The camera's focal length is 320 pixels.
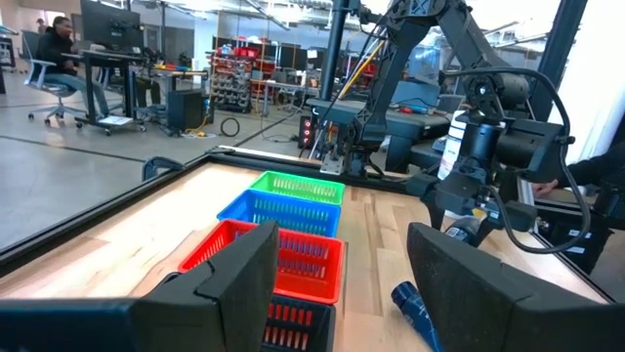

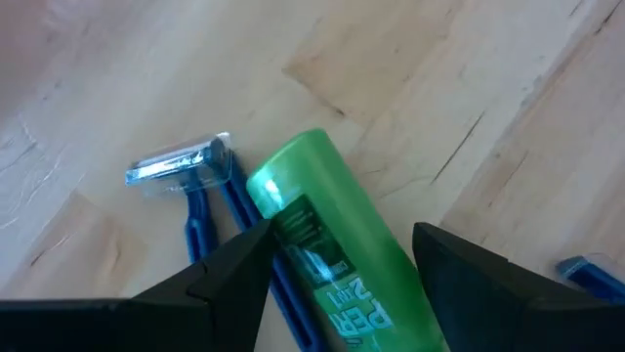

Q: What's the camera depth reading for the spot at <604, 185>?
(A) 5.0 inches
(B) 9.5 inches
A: A
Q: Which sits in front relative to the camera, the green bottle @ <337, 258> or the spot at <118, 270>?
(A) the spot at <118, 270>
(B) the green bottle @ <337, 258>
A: B
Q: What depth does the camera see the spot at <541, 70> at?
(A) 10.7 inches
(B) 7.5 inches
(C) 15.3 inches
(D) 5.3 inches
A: D
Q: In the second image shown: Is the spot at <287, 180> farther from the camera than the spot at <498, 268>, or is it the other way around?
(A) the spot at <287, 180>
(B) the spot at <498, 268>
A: A
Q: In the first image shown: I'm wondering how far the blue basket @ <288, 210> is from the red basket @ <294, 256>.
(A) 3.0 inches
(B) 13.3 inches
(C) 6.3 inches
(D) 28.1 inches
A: A
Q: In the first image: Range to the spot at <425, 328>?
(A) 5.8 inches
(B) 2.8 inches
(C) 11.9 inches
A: C
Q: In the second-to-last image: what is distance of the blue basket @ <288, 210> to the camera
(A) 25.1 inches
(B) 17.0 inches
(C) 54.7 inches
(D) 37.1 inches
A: B
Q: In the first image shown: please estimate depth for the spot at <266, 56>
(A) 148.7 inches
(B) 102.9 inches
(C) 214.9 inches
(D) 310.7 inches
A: A
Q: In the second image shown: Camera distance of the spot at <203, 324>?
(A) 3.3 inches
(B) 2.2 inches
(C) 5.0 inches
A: B
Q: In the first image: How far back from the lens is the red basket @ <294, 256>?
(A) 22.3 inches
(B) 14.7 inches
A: B
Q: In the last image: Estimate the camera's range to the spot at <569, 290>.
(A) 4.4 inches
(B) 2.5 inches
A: B
